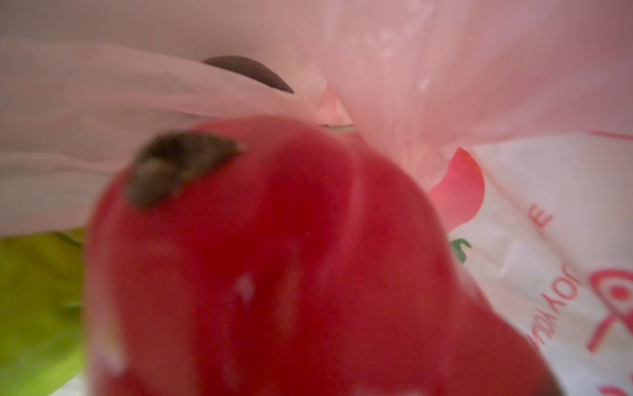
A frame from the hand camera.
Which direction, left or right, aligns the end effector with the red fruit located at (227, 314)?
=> left
